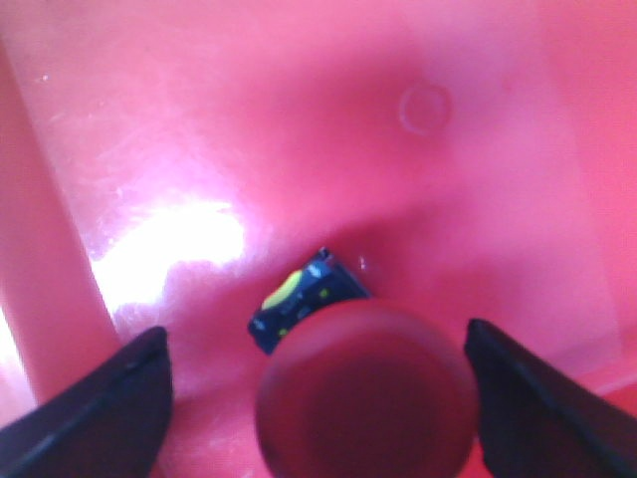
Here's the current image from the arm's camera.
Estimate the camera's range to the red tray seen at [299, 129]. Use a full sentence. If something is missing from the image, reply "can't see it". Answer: From the look of it, the red tray seen at [299, 129] is 158 millimetres from the camera.
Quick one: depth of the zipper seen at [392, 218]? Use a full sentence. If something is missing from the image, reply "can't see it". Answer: can't see it
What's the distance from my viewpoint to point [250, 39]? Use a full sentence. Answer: From the look of it, point [250, 39] is 154 millimetres from the camera.
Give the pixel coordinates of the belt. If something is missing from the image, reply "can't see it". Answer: can't see it
